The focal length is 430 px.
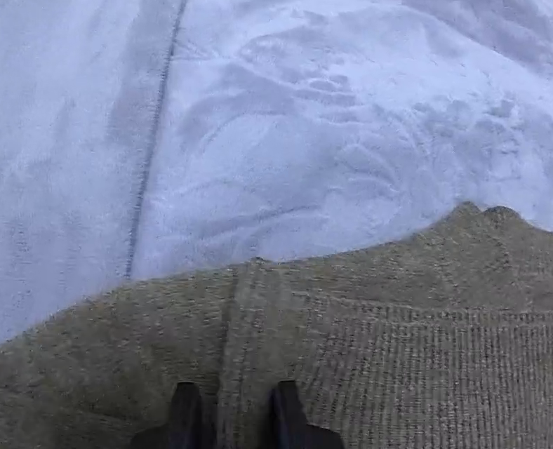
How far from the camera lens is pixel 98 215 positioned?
0.420 feet

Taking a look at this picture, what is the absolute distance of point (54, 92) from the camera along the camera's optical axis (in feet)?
0.46

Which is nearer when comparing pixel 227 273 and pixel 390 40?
pixel 227 273

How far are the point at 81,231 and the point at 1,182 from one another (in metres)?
0.04

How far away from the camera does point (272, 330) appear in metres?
0.12

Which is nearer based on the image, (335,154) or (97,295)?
(97,295)

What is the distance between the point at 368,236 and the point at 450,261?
0.03m

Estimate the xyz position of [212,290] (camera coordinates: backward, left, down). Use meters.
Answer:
(-0.123, 0.019, 0.019)

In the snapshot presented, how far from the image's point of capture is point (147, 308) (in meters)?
0.12

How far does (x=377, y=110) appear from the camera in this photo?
0.17 meters

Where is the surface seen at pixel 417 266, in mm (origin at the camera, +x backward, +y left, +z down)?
(-142, -49, 13)

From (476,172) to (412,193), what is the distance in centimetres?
3.5

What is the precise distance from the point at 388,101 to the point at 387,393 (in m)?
0.11

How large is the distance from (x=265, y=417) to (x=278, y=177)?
0.259 ft

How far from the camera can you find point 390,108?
16.6 cm

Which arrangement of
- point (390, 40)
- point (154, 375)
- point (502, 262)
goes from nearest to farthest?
point (154, 375), point (502, 262), point (390, 40)

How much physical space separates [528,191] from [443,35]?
103 millimetres

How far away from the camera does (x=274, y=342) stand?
11.9 centimetres

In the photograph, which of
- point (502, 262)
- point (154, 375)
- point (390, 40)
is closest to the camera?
point (154, 375)

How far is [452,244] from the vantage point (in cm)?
14.8

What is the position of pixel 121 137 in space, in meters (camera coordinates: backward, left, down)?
(-0.140, 0.052, -0.031)

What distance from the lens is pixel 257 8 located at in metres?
0.19
